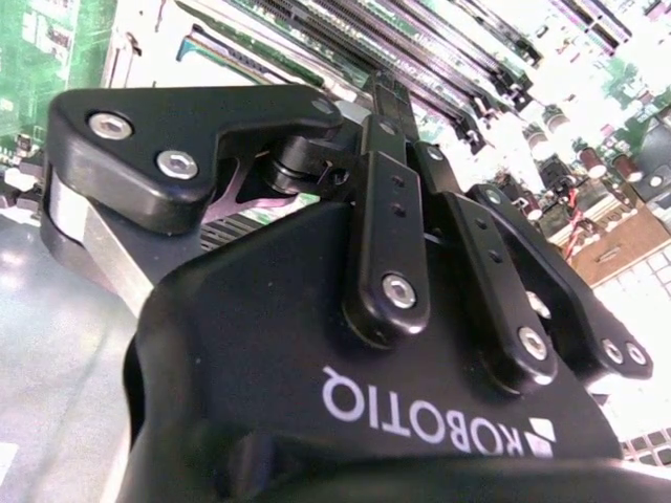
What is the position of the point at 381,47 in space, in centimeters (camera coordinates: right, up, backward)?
(1.6, 6.8, -14.0)

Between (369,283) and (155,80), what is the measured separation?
12.3cm

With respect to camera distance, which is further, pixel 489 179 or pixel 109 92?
pixel 489 179

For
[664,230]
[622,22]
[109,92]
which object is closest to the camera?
[109,92]

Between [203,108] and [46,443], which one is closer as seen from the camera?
[203,108]

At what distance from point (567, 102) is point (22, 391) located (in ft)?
0.753

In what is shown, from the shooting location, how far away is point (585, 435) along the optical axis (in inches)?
2.69

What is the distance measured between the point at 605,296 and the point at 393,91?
0.410 ft

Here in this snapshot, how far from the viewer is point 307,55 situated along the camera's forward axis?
14.2cm

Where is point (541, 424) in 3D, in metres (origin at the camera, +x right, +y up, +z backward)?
(0.033, -0.028, -0.066)

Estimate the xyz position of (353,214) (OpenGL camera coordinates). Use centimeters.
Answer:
(0.4, 0.7, -8.2)

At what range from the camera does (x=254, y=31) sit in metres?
0.136

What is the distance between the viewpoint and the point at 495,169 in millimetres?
177

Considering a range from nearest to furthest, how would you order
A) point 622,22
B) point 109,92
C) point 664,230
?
1. point 109,92
2. point 622,22
3. point 664,230

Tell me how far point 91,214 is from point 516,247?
92mm

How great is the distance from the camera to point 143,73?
0.143m

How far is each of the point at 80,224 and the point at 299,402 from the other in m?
0.055

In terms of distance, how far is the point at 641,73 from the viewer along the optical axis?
0.148m

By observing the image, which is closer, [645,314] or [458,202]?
[458,202]

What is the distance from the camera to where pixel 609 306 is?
0.174m

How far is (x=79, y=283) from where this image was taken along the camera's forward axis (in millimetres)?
188

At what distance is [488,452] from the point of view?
57mm

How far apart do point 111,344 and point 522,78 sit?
195mm
